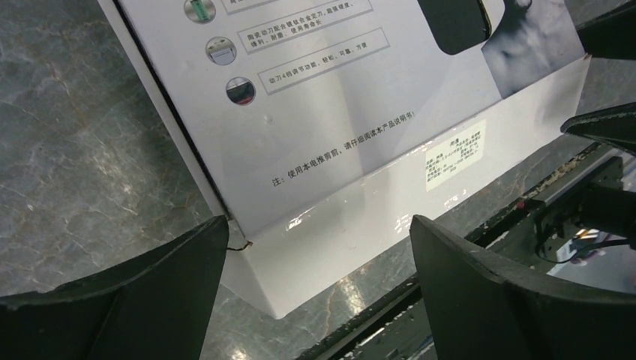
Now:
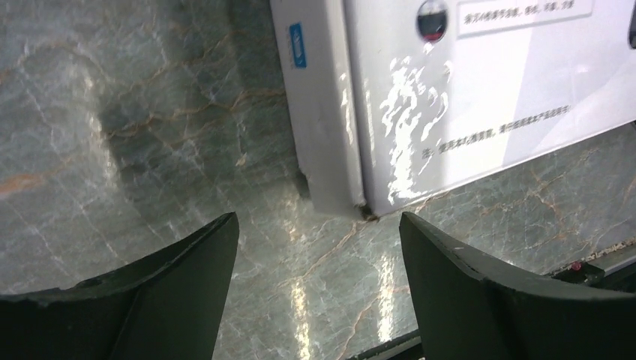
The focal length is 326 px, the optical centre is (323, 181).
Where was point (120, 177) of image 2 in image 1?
hidden
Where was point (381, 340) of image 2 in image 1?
[354, 312]
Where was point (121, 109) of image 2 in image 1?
[123, 231]
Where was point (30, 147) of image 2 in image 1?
[85, 268]
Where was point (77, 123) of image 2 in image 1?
[103, 247]
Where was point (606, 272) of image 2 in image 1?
[547, 202]
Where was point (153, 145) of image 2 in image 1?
[148, 243]
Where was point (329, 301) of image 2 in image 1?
hidden
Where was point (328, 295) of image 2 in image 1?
hidden
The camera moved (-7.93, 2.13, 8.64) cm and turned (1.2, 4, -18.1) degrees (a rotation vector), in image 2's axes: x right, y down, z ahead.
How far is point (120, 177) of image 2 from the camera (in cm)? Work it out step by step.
In image 1: hidden, so can't triangulate
Depth ≈ 13.9 cm
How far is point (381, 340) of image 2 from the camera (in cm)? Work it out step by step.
In image 1: (354, 312)
Lens distortion: small
With the camera's turn undone = (354, 312) rotated by (-1.2, -4, 18.1) degrees = (288, 320)
Disparity in x = 288 - 381 = -93 px
Pixels from centre = 288 - 323 = -35 px
Depth = (focal length · move right - pixels from centre · move ahead) / disparity = (326 · (-7.93) - (-35) · 8.64) / (-93) = (-2585.18 - (-302.4)) / (-93) = -2282.78 / (-93) = 24.5 cm
